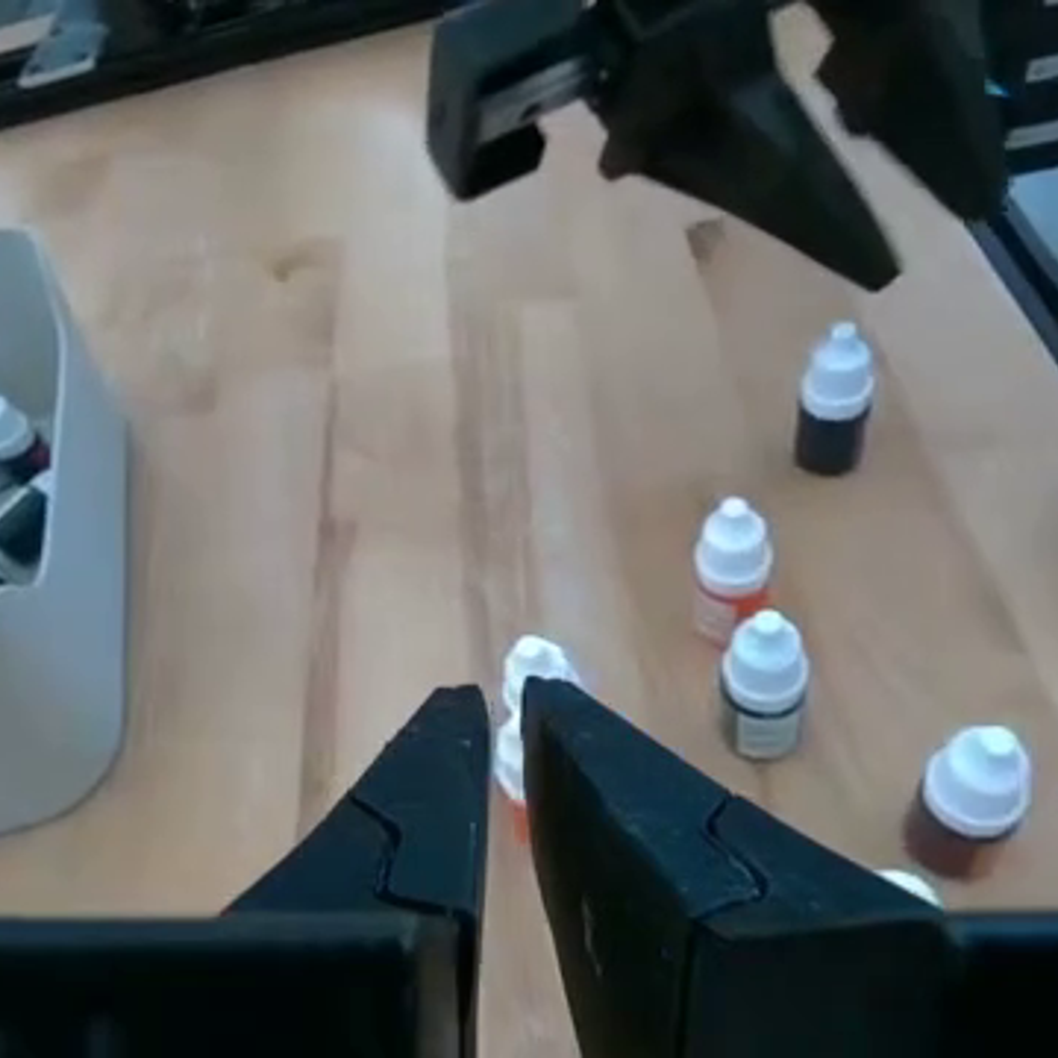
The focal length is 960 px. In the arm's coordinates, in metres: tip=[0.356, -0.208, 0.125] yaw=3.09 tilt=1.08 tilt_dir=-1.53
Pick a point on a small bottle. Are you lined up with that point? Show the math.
Small bottle: at (765, 659)
Where the gripper would land, going straight down: (560, 1029)
Offset right in the picture ~ 0.053 m
Offset up in the picture ~ 0.060 m
Picture right, in the arm's axes = (cos(yaw), sin(yaw)) = (cos(3.09), sin(3.09)) = (-0.999, 0.052)
Picture up, in the arm's axes = (-sin(yaw), cos(yaw)) = (-0.052, -0.999)
Move = offset right * picture right + offset up * picture up = 0.053 * (-0.999, 0.052) + 0.060 * (-0.052, -0.999) = (-0.056, -0.057) m
Goal = tip + move = (0.356, -0.208) + (-0.056, -0.057) = (0.300, -0.265) m
Distance to move = sqrt((-0.056)**2 + (-0.057)**2) = 0.080 m
Lined up (within 0.02 m)? 0.080 >= 0.02, so no
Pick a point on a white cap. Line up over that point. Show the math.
White cap: at (974, 792)
Where the gripper would land, going straight down: (560, 1029)
Offset right in the picture ~ 0.085 m
Offset up in the picture ~ 0.026 m
Picture right, in the arm's axes = (cos(yaw), sin(yaw)) = (cos(3.09), sin(3.09)) = (-0.999, 0.052)
Picture up, in the arm's axes = (-sin(yaw), cos(yaw)) = (-0.052, -0.999)
Move = offset right * picture right + offset up * picture up = 0.085 * (-0.999, 0.052) + 0.026 * (-0.052, -0.999) = (-0.086, -0.022) m
Goal = tip + move = (0.356, -0.208) + (-0.086, -0.022) = (0.270, -0.230) m
Distance to move = sqrt((-0.086)**2 + (-0.022)**2) = 0.089 m
Lined up already (within 0.02 m)? 0.089 >= 0.02, so no
